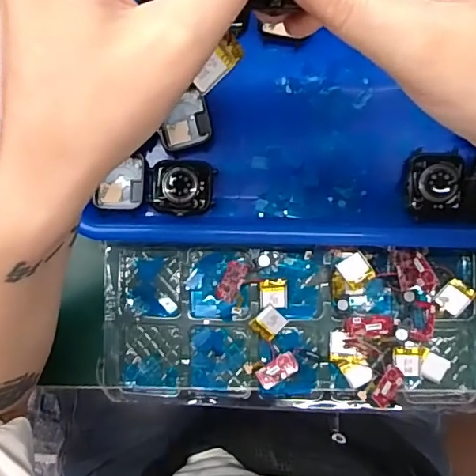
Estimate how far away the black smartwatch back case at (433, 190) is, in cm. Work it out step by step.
Opposite edges: (426, 152), (426, 220)
True size ≈ 4.4 cm
Size in pixels = 220 - 152 = 68 px
Focal length ≈ 490 px
Distance = focal length × true size / size in pixels = 490 × 4.4 / 68 = 31.7 cm
